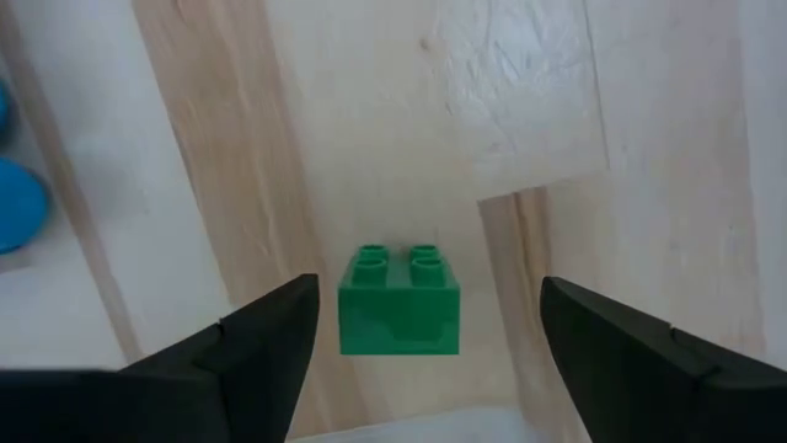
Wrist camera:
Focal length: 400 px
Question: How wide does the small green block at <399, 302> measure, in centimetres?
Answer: About 3.2 cm.

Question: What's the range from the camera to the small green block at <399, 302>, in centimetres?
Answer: About 10.5 cm.

